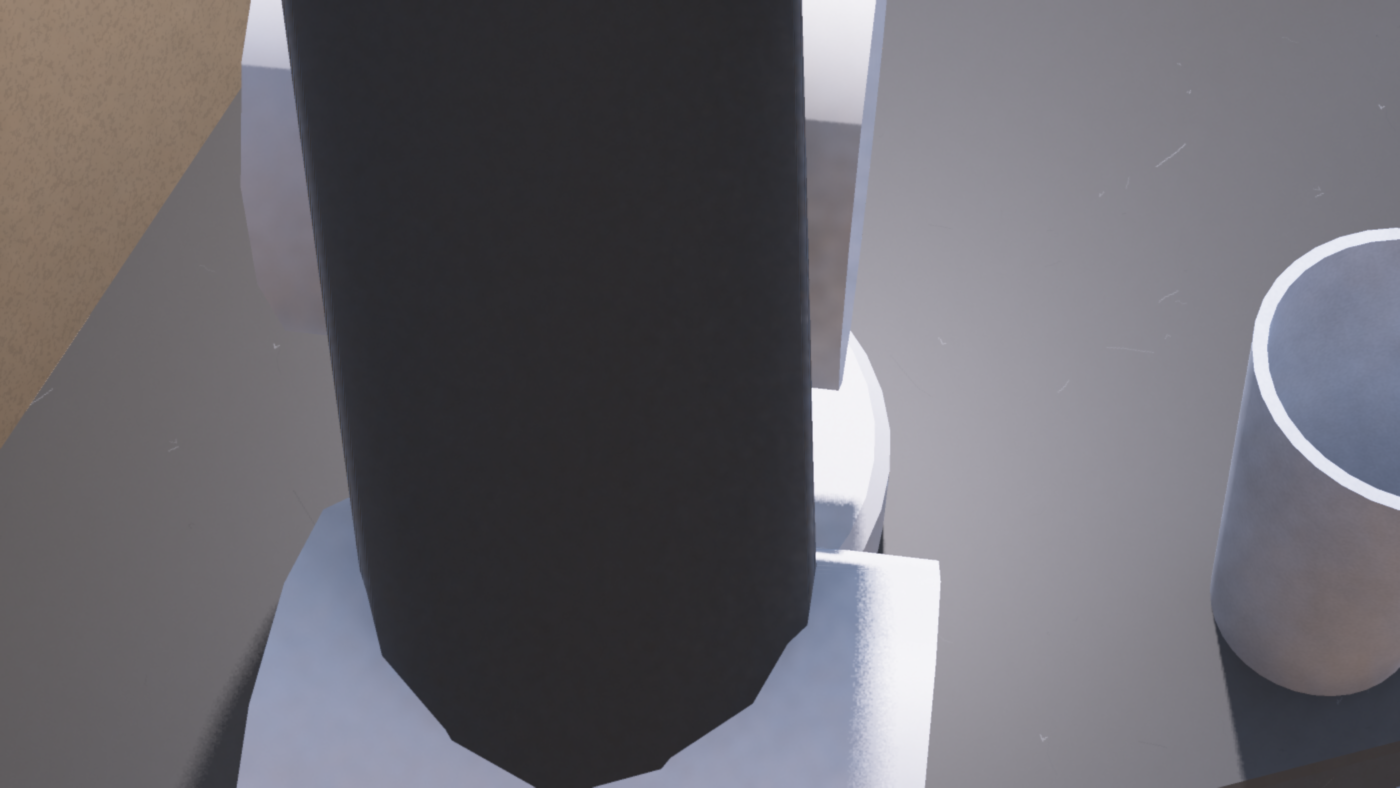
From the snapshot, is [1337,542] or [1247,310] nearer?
[1337,542]

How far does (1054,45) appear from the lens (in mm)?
620

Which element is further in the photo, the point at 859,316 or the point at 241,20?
the point at 241,20

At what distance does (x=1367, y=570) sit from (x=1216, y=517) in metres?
0.094

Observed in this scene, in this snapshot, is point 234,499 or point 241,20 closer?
point 234,499

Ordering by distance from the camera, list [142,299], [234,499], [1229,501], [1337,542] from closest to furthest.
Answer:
[1337,542], [1229,501], [234,499], [142,299]

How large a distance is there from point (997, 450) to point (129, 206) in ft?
0.814

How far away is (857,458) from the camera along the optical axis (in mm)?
500

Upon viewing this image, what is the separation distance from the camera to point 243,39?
0.608 m

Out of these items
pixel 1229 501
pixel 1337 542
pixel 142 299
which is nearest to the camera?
pixel 1337 542

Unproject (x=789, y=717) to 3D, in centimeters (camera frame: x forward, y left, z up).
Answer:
(33.0, -1.4, -5.2)

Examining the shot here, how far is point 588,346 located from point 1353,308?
0.235 m

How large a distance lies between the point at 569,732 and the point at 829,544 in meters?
0.174

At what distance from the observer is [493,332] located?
0.959ft

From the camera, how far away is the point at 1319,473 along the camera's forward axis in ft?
1.365

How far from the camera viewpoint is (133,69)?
1.818 ft

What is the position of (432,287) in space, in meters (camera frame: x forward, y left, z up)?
(0.293, 0.038, 0.015)

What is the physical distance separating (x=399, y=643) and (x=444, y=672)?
0.012 meters

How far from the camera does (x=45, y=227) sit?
21.10 inches

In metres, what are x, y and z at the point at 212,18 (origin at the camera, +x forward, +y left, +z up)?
(0.587, 0.139, 0.107)

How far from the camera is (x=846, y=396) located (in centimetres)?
51.0

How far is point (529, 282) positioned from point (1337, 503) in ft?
0.674

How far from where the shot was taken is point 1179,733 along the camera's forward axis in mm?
497
